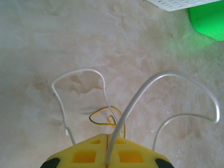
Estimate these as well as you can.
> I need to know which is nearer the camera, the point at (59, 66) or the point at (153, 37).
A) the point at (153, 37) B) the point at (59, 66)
B)
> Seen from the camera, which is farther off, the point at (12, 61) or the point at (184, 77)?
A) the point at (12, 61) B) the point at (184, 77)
B)
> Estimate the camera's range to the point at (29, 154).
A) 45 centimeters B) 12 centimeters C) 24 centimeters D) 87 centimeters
B)
